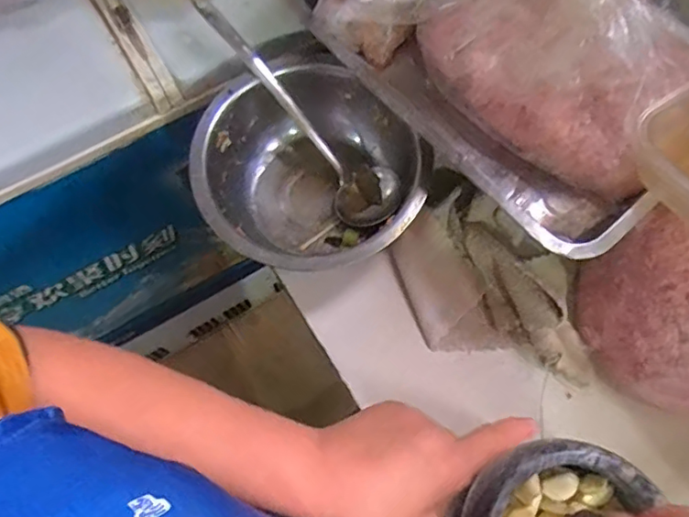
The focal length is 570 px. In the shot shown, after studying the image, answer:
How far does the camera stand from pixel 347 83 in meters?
0.598

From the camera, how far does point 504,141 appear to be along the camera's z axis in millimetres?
505

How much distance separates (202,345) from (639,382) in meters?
1.111

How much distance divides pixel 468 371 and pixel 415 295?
0.295ft

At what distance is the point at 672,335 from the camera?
471mm

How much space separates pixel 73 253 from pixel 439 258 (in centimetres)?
49.3

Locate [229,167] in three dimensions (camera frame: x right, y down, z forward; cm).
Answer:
(-11.9, -9.4, 59.2)

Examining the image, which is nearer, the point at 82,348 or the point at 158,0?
the point at 82,348

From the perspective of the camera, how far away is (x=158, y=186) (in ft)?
2.374

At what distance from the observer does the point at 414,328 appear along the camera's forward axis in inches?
21.96

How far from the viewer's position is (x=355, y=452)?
0.347 metres

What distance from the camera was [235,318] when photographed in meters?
1.423

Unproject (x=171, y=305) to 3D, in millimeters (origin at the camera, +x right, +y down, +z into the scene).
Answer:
(-337, 92, 1107)

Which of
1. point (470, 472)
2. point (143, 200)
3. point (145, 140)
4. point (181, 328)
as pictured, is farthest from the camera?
point (181, 328)

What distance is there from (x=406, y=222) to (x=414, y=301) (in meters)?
0.094

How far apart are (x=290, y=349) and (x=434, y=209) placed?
971 mm

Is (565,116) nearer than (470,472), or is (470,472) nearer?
(470,472)

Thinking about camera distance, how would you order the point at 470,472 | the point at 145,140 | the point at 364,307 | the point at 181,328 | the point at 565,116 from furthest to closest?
the point at 181,328
the point at 145,140
the point at 364,307
the point at 565,116
the point at 470,472

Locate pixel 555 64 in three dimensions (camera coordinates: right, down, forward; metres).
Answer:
(0.169, -0.154, 0.456)

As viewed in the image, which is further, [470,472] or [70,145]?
[70,145]

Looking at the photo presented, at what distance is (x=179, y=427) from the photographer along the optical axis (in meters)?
0.331

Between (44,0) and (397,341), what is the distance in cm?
50.5

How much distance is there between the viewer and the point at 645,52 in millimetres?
426
